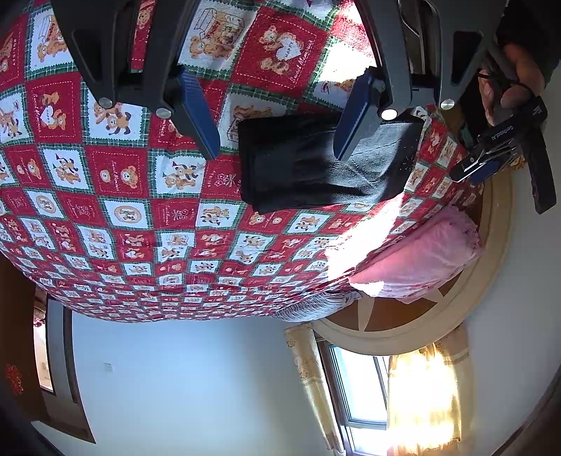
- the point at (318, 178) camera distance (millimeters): 302
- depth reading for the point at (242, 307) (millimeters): 1124
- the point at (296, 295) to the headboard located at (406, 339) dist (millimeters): 752
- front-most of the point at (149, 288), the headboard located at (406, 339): point at (149, 288)
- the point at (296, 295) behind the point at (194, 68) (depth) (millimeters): 897
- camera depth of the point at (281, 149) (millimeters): 244
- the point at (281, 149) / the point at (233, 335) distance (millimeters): 2353
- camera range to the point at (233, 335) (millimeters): 2066
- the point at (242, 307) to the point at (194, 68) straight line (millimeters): 1171
